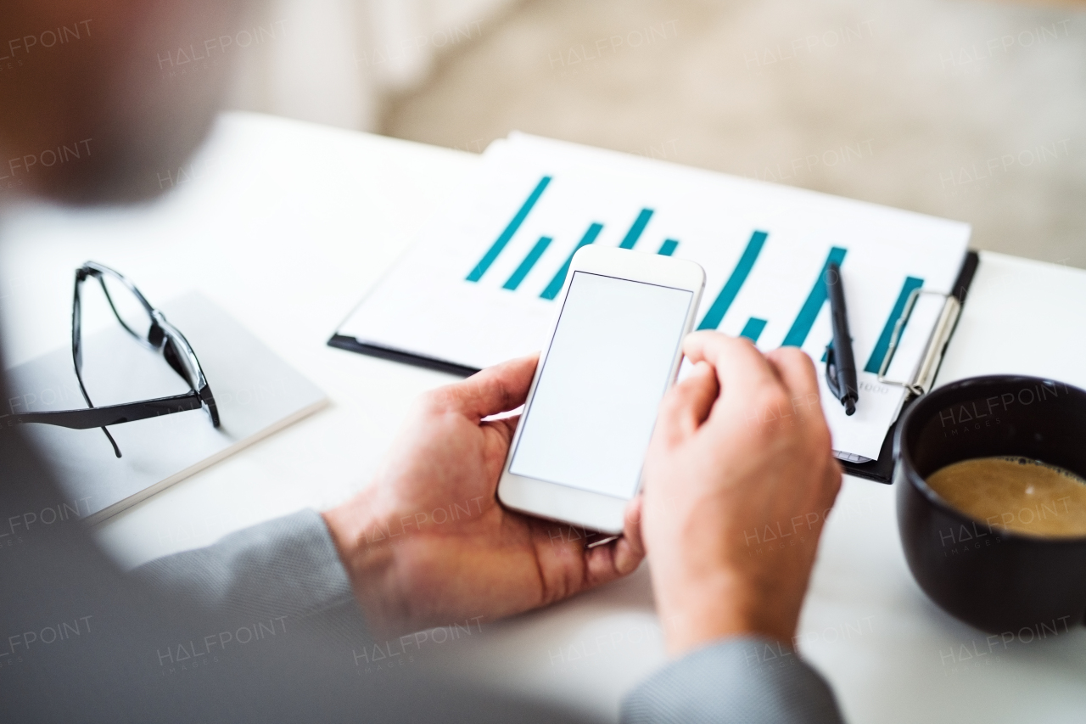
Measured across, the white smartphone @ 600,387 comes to 6 cm.
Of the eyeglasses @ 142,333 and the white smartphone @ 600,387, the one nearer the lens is the white smartphone.
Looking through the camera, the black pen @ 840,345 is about 61 cm away.
